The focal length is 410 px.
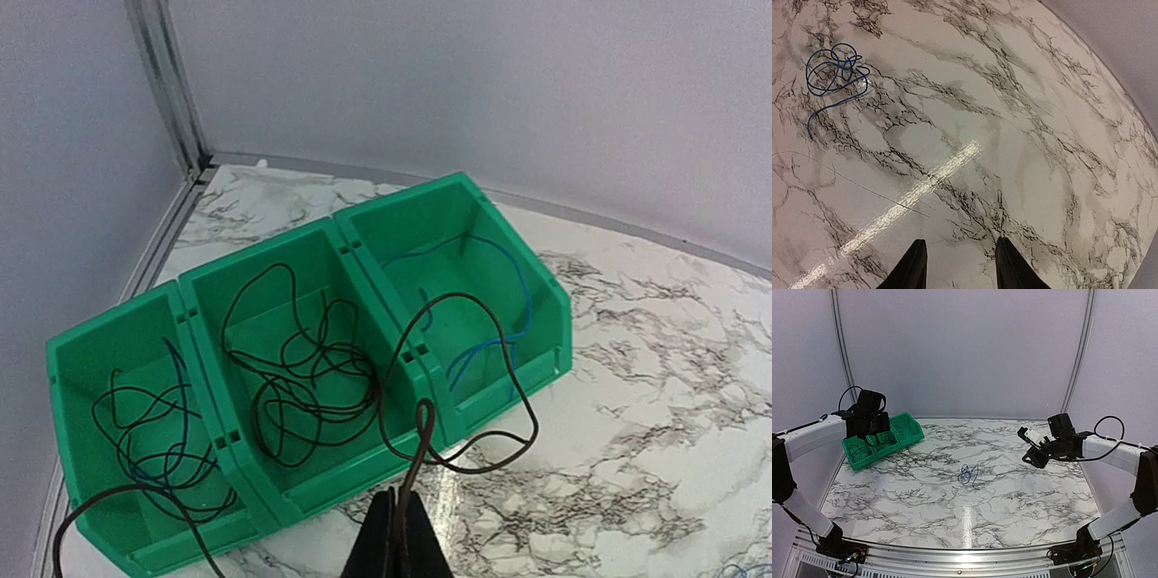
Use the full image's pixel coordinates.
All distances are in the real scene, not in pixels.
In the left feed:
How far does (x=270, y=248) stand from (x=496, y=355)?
199 mm

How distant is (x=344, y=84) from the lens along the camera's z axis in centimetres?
36.6

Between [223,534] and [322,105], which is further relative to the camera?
[322,105]

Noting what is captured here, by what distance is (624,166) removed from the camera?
0.38m

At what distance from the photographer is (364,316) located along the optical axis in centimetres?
27.2

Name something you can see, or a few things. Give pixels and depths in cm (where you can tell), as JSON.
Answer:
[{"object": "blue wire", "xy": [478, 349]}, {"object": "thin black cable", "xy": [422, 414]}, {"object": "green bin", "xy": [372, 228], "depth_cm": 32.2}]

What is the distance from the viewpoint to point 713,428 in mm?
303

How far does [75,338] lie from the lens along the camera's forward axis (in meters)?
0.23

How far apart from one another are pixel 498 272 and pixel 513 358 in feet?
0.24

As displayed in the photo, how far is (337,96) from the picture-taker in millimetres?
380

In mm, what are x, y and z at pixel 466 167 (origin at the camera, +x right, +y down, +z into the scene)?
(81, -144, 434)

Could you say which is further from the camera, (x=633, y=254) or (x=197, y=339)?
(x=633, y=254)

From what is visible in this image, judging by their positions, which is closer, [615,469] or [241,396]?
[241,396]

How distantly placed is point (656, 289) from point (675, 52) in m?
0.25

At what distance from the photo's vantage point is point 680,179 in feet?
1.21

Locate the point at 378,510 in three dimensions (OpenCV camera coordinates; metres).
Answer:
(-0.003, 0.046, 0.080)

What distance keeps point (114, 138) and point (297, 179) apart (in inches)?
8.10

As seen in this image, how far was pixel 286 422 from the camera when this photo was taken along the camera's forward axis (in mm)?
290
